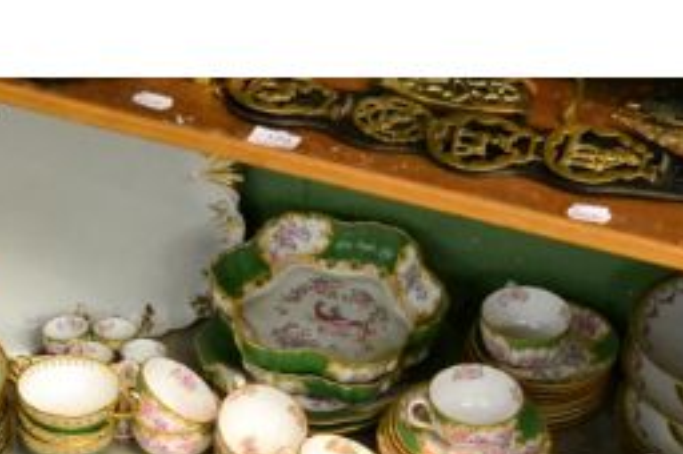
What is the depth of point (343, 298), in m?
2.82
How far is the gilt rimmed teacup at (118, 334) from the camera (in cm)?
285.7
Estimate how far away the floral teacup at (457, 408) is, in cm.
258.8
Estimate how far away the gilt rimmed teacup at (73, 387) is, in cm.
270.5
